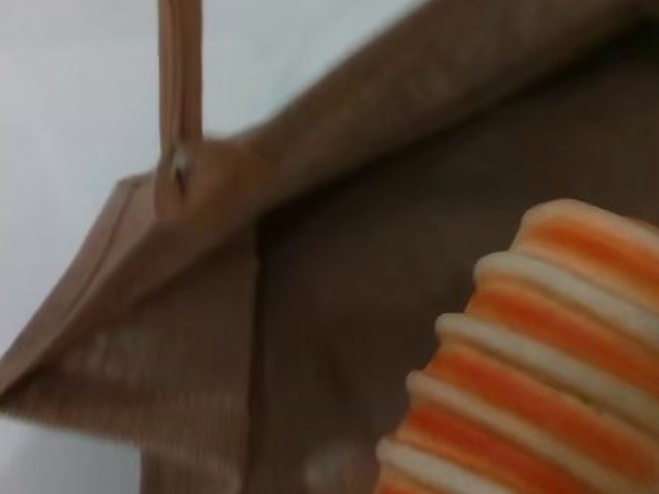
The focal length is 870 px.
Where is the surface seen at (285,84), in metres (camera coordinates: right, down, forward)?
(-0.026, -0.097, 0.520)

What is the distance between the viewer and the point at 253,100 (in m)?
0.520

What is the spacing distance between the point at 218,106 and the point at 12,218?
0.456ft

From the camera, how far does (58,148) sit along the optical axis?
21.15 inches

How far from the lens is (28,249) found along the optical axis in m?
0.490

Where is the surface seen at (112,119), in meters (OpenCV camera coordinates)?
(-0.135, -0.080, 0.539)

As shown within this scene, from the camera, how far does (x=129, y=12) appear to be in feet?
1.986

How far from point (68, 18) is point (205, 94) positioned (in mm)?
159

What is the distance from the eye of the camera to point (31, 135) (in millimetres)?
554

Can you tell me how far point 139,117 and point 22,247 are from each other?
0.347ft

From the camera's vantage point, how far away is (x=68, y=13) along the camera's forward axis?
63.0 centimetres

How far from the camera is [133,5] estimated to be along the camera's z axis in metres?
0.608

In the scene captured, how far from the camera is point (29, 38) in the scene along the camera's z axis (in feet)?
2.054

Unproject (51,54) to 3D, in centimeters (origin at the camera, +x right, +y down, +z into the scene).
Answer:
(-19.4, -13.5, 60.4)

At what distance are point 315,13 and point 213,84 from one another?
0.080 m

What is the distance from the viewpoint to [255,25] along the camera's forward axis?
56.6 centimetres

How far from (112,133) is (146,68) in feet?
0.184

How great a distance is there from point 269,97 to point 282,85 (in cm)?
1.1
